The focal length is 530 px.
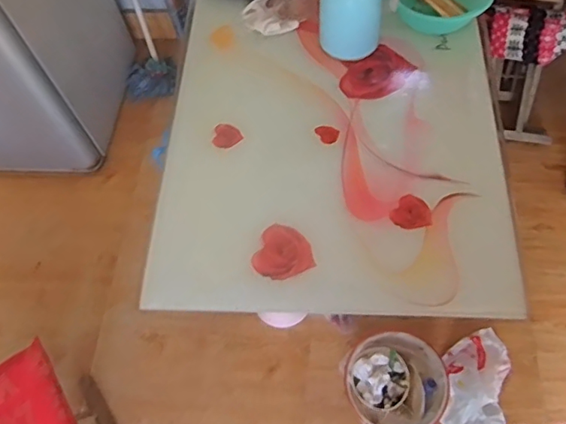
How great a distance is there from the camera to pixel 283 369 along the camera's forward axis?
5.034 feet

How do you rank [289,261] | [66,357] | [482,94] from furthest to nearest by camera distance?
[66,357], [482,94], [289,261]

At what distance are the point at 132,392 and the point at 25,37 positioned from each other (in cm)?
104.0

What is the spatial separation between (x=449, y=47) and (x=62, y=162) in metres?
1.403

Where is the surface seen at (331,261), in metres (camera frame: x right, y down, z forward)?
(0.095, 0.097, 1.046)

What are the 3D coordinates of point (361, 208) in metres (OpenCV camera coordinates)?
(0.160, -0.006, 1.081)

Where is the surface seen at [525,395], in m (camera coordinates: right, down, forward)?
(0.636, 0.482, 1.399)

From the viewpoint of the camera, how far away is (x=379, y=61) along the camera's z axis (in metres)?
1.268

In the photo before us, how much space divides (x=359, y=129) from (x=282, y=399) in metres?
0.783

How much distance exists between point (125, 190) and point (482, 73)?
4.387ft

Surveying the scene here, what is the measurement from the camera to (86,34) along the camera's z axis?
1743 millimetres

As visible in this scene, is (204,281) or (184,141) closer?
(204,281)

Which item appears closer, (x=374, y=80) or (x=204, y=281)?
(x=204, y=281)

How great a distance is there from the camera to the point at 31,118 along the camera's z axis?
1.740 m

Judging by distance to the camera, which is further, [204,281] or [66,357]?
[66,357]

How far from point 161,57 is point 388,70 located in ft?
3.552

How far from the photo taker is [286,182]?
1124mm

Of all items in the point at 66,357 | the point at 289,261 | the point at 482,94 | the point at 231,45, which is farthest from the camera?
the point at 66,357

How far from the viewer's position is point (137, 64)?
2102 millimetres

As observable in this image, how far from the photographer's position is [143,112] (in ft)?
7.250

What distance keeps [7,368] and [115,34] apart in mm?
1230

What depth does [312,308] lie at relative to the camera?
1031mm

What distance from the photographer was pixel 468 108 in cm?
117.2
